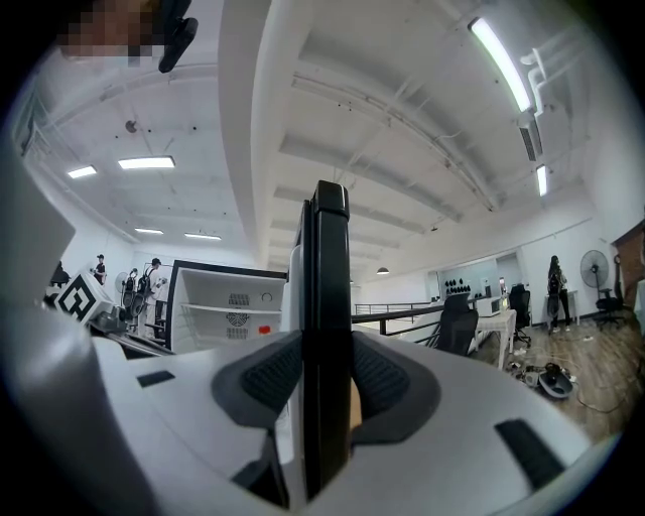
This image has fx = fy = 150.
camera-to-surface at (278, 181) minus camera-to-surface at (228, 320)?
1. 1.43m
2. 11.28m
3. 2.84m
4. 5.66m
3
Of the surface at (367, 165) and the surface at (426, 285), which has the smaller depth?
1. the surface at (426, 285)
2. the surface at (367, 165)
2
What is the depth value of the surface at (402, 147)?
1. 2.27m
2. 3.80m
1
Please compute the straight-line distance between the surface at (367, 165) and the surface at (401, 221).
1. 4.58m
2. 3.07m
2
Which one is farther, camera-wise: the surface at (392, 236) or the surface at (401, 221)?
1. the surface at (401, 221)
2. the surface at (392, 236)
2
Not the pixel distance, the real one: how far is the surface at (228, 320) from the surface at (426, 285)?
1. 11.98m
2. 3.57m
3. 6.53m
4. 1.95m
3
